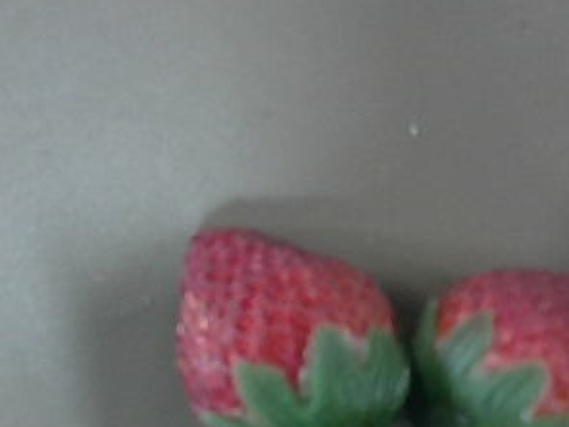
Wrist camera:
The spot at pixel column 427, row 110 is at a depth of fourteen centimetres.
Seen from the camera, the spot at pixel column 168, row 58 lies at a depth of thirteen centimetres.
Seen from the camera, of the spot at pixel column 527, row 224 and the spot at pixel column 483, row 358 the further one is the spot at pixel column 527, row 224.
The distance from the camera to the spot at pixel column 54, row 424 is fifteen centimetres.
The actual distance between the spot at pixel column 427, row 110 and the spot at pixel column 272, row 368 is close to five centimetres.
The spot at pixel column 272, row 368 has a depth from the camera of twelve centimetres.
